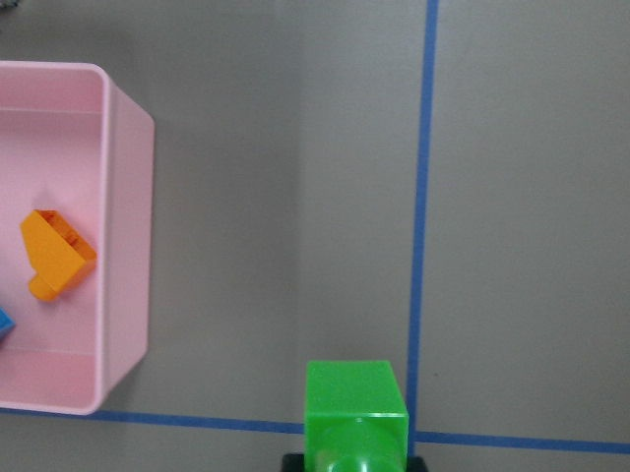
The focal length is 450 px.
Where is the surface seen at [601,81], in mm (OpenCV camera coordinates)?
(248, -134, 394)

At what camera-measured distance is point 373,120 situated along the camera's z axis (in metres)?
0.404

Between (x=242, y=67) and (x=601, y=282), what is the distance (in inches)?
14.58

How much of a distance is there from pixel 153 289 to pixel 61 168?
14.0 cm

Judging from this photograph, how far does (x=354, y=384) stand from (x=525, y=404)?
31.5 centimetres

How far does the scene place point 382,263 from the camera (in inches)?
15.99

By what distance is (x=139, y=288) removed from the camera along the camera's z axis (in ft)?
1.277

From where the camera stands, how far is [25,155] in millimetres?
419

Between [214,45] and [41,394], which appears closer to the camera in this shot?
[41,394]

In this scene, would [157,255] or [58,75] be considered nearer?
[58,75]

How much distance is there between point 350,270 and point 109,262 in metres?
0.197

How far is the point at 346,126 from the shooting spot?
1.330 ft

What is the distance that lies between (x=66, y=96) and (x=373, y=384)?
35.3 centimetres

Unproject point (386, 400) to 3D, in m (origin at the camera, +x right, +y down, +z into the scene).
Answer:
(0.023, 0.054, 0.149)

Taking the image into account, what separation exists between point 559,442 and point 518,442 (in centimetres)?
3.6

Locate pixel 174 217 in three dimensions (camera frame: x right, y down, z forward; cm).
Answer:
(-12.9, -1.5, 41.4)

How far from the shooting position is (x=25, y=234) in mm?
386

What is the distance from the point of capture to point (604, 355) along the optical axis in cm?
39.9

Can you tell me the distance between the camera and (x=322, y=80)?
0.406m

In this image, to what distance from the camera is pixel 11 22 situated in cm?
41.7
